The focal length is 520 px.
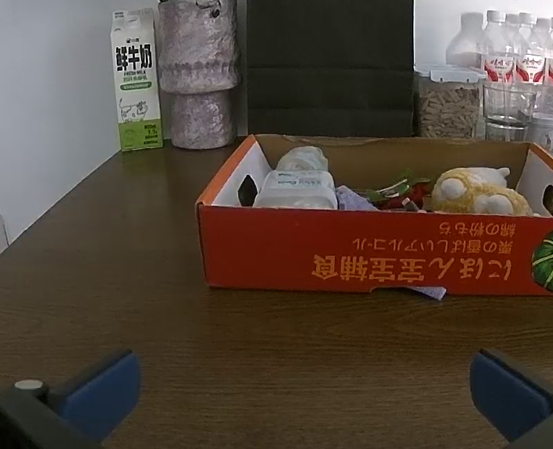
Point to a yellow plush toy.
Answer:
(478, 195)

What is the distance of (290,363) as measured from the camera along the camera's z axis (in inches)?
13.15

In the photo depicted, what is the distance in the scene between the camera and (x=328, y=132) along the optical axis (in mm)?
801

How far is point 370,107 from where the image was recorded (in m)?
0.779

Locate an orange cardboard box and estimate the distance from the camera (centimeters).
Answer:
(405, 254), 38.3 centimeters

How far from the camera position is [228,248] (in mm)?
404

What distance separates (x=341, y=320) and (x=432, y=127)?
51.2 cm

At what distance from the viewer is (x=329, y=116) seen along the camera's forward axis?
79.2cm

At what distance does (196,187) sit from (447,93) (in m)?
0.413

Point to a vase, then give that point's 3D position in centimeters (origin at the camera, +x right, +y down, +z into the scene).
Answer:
(200, 73), at (-12.0, -23.3, 77.7)

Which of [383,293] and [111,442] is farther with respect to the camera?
[383,293]

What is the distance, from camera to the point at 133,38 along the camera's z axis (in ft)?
2.578

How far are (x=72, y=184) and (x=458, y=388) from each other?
2.945ft

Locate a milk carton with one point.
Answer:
(135,80)

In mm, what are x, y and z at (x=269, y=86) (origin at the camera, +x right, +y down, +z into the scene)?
(-13, -214, 785)

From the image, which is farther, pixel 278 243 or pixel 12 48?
pixel 12 48

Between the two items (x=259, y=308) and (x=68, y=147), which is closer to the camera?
(x=259, y=308)

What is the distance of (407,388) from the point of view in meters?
0.302

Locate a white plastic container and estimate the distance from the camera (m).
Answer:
(295, 189), 0.419 m

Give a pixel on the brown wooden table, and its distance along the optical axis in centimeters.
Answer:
(311, 358), 33.7 centimeters

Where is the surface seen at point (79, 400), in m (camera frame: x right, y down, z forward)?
(-0.043, 0.037, 0.101)

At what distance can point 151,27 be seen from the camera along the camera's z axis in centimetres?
78.5
